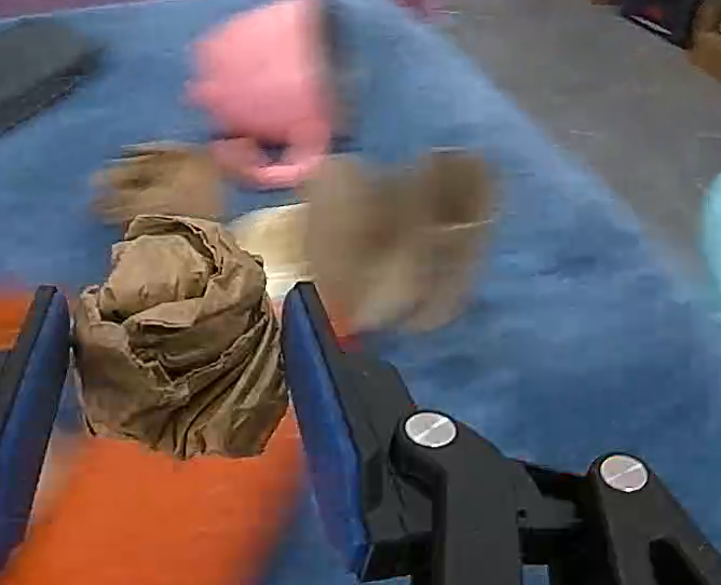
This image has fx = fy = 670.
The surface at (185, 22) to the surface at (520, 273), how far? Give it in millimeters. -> 302 mm
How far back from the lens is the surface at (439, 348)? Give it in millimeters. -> 259 mm
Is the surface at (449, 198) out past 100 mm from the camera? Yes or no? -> yes
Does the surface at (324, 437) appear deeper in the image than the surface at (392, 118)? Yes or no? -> no
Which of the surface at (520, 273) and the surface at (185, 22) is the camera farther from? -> the surface at (185, 22)
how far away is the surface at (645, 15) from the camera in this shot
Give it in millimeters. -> 1878 mm
